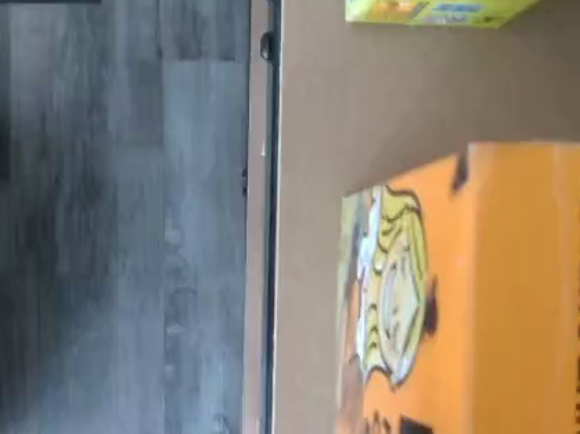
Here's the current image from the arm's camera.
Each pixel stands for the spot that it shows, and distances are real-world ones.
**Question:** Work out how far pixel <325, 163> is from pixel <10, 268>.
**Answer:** Roughly 78 cm.

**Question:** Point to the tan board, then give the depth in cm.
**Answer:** <388, 90>, 26 cm

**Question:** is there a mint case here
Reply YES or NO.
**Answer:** NO.

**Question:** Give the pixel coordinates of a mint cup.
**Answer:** I can't spot any mint cup.

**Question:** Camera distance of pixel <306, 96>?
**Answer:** 26 cm, roughly.

